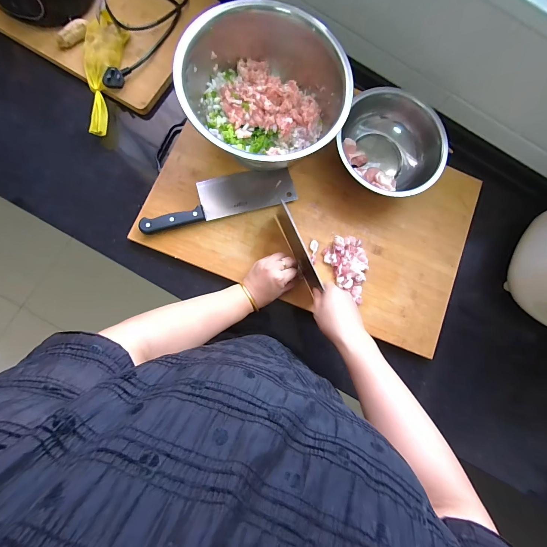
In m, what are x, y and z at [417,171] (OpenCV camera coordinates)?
(0.275, -0.197, 0.503)

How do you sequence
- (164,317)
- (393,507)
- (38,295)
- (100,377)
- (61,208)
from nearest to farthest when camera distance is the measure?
(393,507), (100,377), (164,317), (61,208), (38,295)

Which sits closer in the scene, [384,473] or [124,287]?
[384,473]

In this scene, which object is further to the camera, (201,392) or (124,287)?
(124,287)

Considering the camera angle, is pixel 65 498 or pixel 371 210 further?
pixel 371 210

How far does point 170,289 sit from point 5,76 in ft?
1.676

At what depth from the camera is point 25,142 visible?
1.641ft

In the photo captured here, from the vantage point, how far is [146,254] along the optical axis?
0.491 m

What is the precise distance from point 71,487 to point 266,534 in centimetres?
9.8

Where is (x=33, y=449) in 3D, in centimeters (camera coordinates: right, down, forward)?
(-11.7, 8.5, 13.6)

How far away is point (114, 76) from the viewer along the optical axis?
18.84 inches

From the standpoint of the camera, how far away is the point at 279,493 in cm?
16.1

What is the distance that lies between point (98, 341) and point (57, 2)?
643mm

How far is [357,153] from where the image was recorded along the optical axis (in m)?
0.518

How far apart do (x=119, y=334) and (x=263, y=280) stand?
208 millimetres

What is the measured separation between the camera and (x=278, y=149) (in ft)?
1.577

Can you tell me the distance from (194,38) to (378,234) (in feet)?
1.469

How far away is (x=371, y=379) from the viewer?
1.088ft

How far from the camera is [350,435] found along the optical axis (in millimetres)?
205

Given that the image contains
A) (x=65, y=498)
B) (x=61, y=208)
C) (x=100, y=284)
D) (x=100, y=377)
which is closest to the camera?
(x=65, y=498)

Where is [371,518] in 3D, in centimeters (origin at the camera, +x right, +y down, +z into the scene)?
(5.9, 14.5, 16.4)

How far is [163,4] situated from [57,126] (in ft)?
1.081

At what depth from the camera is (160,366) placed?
8.91 inches
